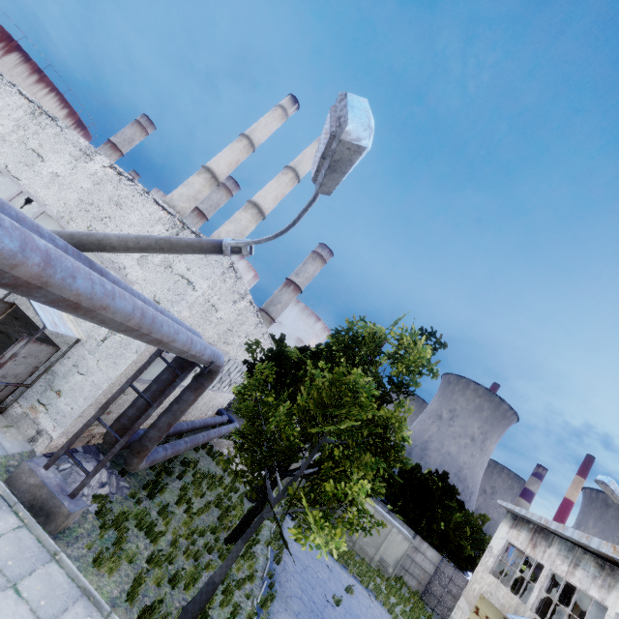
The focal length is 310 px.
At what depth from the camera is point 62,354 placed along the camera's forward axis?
9516mm

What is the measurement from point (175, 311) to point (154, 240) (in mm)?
5966

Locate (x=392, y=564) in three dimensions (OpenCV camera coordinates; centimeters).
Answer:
(630, 1943, 2359)

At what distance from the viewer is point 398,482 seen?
31000 millimetres

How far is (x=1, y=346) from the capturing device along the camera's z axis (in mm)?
11891

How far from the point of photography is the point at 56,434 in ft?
29.5

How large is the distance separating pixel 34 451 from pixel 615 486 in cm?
1757

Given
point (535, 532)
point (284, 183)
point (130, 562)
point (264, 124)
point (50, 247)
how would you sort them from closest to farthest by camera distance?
1. point (50, 247)
2. point (130, 562)
3. point (535, 532)
4. point (284, 183)
5. point (264, 124)

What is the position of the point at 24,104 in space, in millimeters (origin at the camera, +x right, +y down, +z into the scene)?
(-11425, -8205, 12414)

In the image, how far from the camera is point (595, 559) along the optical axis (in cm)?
1691

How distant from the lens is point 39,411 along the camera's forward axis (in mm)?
9148

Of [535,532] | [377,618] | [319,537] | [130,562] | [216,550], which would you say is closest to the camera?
[319,537]

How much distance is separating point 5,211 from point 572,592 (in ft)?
120

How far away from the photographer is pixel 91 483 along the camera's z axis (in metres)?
8.80

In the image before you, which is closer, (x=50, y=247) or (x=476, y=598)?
(x=50, y=247)

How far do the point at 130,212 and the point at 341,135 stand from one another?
11.2 m

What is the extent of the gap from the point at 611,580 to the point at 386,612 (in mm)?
11736

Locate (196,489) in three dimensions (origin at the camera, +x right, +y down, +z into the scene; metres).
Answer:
(-4.84, 7.75, 13.29)

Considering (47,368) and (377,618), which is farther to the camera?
(377,618)

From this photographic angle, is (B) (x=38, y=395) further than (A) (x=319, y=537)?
Yes

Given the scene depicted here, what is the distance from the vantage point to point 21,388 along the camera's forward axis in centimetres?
932

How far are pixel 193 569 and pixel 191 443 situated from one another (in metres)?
5.80

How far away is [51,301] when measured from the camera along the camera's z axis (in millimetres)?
3275
